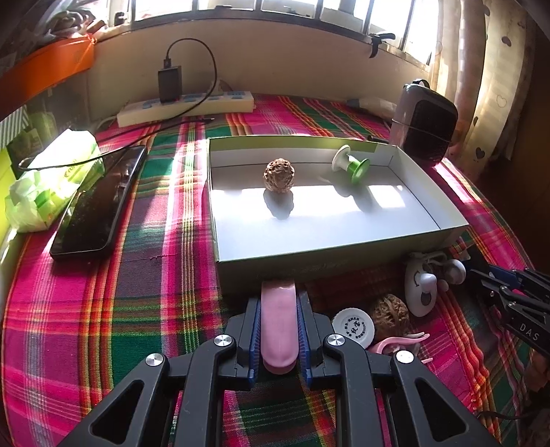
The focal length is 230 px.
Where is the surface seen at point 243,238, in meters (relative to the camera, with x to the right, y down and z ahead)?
(-0.024, 0.011, 0.166)

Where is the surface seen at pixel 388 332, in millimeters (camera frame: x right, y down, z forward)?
(68, 64, 110)

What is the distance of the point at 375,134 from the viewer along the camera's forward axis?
15.33 inches

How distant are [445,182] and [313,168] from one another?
26.0 centimetres

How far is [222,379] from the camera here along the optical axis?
59 mm

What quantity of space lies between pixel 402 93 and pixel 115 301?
0.420 meters

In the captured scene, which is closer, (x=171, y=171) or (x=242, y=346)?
(x=242, y=346)

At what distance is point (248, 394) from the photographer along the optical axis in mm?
95

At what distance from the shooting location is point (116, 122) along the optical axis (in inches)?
13.06

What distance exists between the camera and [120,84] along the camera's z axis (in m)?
0.342

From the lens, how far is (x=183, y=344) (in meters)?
0.110

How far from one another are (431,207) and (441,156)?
164 millimetres

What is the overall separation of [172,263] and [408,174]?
0.281 metres

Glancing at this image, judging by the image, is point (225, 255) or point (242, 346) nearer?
point (242, 346)

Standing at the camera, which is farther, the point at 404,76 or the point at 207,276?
the point at 404,76

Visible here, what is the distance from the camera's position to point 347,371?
5.7cm

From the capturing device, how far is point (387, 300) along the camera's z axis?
0.122m

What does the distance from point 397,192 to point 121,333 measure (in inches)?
11.82

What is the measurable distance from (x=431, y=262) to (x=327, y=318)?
143 mm

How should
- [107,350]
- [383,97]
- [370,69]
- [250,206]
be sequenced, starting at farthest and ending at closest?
[383,97]
[370,69]
[250,206]
[107,350]

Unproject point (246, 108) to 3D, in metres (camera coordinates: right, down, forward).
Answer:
(-0.051, -0.204, 0.361)

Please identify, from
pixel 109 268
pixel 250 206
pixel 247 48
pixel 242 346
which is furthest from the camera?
pixel 247 48

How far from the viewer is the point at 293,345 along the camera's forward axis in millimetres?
90
